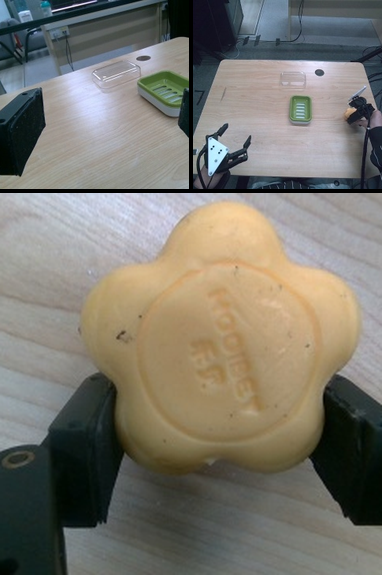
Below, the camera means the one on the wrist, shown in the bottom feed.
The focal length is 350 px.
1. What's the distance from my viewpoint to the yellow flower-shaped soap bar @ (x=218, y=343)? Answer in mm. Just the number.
65
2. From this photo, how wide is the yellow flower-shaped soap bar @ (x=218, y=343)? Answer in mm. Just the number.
55
